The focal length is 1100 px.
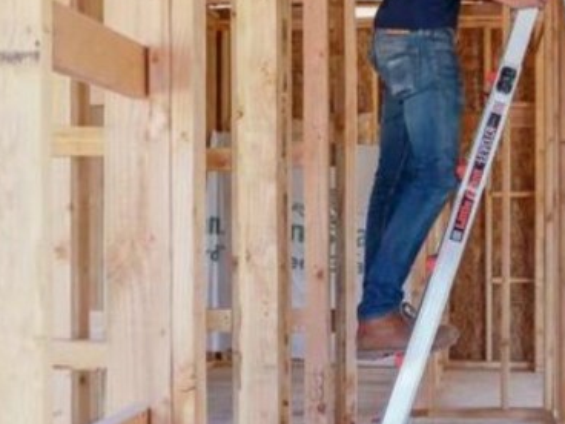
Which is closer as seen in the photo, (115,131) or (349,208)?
(115,131)

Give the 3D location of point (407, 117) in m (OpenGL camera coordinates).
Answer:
(0.34, 0.26, -3.01)

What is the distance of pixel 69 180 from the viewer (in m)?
3.16

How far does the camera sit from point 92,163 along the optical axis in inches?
157

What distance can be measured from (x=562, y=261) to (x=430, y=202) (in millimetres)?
1234

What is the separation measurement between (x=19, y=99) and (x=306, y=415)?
270 cm

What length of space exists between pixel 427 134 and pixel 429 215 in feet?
0.74

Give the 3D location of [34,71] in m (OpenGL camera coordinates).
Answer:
(-0.30, 0.17, -1.37)

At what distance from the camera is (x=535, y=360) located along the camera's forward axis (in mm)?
7942

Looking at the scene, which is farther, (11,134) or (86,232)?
(86,232)

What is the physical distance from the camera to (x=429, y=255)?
236 inches

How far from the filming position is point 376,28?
3.07m

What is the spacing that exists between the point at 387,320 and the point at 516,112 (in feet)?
16.8

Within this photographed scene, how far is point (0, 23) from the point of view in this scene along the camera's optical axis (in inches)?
54.2

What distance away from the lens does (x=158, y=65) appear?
1.75 meters

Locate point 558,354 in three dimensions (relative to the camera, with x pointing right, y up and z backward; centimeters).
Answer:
(117, -60, -462)

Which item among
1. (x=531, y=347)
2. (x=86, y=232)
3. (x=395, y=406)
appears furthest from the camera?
(x=531, y=347)

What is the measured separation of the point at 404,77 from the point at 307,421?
1.43 metres

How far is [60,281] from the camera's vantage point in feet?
10.4

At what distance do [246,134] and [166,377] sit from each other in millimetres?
1098

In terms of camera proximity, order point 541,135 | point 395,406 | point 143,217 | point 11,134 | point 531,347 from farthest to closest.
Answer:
point 531,347 → point 541,135 → point 395,406 → point 143,217 → point 11,134

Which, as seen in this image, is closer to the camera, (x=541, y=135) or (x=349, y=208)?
(x=349, y=208)

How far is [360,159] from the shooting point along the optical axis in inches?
307
